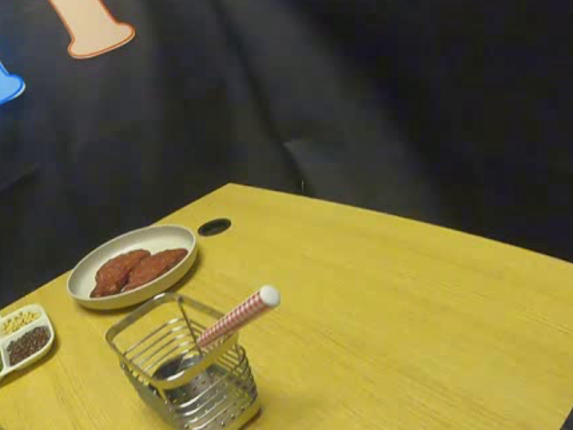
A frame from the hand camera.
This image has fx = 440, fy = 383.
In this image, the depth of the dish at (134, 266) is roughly 57.5 cm.
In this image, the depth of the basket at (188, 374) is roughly 24.3 cm.
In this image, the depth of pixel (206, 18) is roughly 99.7 cm.
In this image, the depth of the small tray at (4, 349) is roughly 44.1 cm.
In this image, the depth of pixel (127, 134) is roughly 88.0 cm.
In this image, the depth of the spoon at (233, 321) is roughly 24.8 cm.
